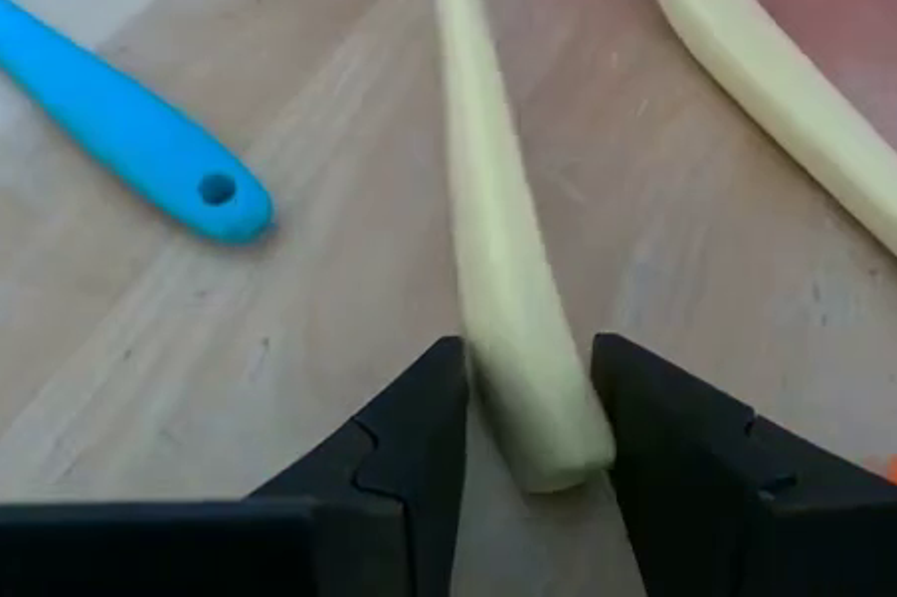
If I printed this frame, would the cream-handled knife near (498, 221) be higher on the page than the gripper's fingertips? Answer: yes
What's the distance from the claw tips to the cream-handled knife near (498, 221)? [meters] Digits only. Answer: 0.023
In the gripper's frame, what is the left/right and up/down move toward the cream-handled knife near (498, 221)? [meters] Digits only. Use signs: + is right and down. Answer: (-0.004, -0.021)
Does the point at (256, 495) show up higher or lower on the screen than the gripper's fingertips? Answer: lower
